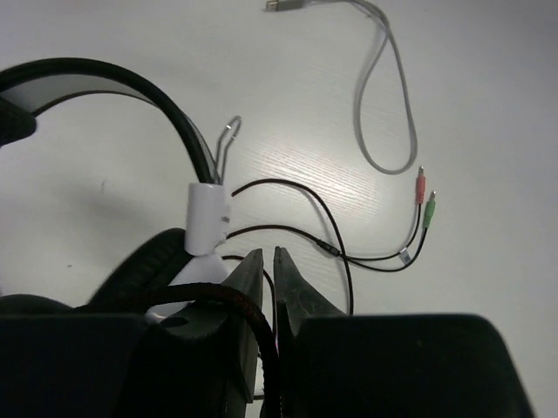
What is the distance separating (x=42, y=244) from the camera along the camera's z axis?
0.35 metres

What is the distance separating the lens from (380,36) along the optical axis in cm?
43.5

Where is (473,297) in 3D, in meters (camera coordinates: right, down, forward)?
(0.239, 0.106, 0.422)

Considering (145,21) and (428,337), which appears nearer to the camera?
(428,337)

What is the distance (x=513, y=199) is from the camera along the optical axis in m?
0.45

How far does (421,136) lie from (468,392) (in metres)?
0.45

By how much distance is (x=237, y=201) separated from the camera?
38.6 cm

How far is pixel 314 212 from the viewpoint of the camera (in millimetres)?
399

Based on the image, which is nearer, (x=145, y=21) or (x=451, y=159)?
(x=145, y=21)

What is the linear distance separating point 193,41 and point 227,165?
150 millimetres

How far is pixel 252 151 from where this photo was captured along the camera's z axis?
0.39 meters

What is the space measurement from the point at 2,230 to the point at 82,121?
13.6 centimetres

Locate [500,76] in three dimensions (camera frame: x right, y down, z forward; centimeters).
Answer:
(29.6, -18.3, 45.9)

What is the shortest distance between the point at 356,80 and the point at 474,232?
241 mm

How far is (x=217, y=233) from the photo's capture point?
0.560 feet

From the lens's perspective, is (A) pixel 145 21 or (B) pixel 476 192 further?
(B) pixel 476 192

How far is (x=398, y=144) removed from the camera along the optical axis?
425mm
